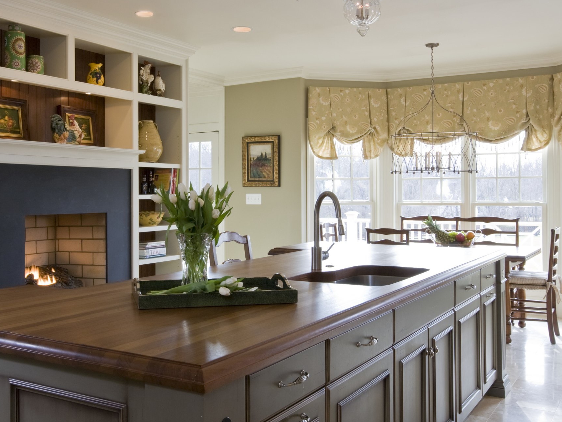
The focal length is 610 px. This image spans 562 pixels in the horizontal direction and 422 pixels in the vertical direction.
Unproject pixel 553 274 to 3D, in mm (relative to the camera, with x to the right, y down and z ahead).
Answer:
(2342, 544, 5419)

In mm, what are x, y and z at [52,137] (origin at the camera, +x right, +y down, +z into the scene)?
(-1737, -555, 4516)

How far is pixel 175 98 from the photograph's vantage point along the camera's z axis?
5494 millimetres

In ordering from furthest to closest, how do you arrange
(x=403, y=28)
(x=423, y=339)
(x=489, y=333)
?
(x=403, y=28), (x=489, y=333), (x=423, y=339)

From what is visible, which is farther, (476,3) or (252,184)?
(252,184)

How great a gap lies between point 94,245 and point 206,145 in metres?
2.85

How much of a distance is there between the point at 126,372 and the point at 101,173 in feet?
11.7

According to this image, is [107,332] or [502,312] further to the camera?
[502,312]

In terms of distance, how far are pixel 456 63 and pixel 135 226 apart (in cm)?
372

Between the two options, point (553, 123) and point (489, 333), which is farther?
point (553, 123)

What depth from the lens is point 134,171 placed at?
4940 millimetres

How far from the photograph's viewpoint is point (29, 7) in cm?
405

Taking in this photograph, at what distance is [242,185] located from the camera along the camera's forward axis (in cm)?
702

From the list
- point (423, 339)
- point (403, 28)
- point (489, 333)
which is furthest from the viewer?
point (403, 28)

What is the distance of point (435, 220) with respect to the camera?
6610mm

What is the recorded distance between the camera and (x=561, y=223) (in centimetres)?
621

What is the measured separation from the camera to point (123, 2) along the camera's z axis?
13.7ft

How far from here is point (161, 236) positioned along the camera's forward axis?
5.61 m

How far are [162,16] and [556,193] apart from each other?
421 cm

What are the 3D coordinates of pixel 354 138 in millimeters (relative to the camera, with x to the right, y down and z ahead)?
(810, -807, 6795)

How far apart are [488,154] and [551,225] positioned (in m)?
0.96

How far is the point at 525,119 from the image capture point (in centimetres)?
625

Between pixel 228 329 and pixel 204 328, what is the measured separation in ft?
0.20
